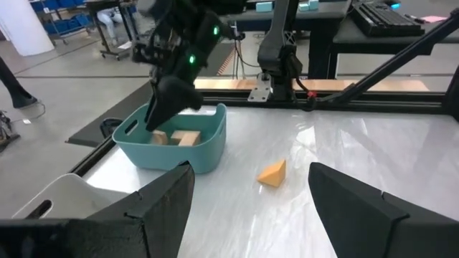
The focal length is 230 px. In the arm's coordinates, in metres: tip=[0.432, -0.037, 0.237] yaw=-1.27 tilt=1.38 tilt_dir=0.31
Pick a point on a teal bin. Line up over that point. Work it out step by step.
Teal bin: pixel (150, 156)
Spot straight below the gripper: below the image
Offset right in the image: about -0.177 m
Offset up in the image: about 0.267 m
Image right, in the arm's axes = (cos(yaw), sin(yaw)) = (cos(-1.27), sin(-1.27)) = (0.296, -0.955)
Image up, in the arm's axes = (-sin(yaw), cos(yaw)) = (0.955, 0.296)
Move = offset right * image right + offset up * image up = -0.177 * (0.296, -0.955) + 0.267 * (0.955, 0.296) = (0.203, 0.248) m
New position = tip + move = (0.432, -0.037) + (0.203, 0.248) = (0.635, 0.211) m
Length of the move = sqrt(0.203^2 + 0.248^2) = 0.320 m
Lined up already (within 0.02 m)? 0.320 >= 0.02, so no
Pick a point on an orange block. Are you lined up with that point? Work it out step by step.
Orange block: pixel (271, 176)
Spot straight below the gripper: below the image
Offset right in the image: about 0.043 m
Offset up in the image: about 0.220 m
Image right, in the arm's axes = (cos(yaw), sin(yaw)) = (cos(-1.27), sin(-1.27)) = (0.296, -0.955)
Image up, in the arm's axes = (-sin(yaw), cos(yaw)) = (0.955, 0.296)
Move = offset right * image right + offset up * image up = 0.043 * (0.296, -0.955) + 0.220 * (0.955, 0.296) = (0.223, 0.024) m
New position = tip + move = (0.432, -0.037) + (0.223, 0.024) = (0.655, -0.013) m
Length of the move = sqrt(0.223^2 + 0.024^2) = 0.224 m
Lined up (within 0.02 m)? 0.224 >= 0.02, so no
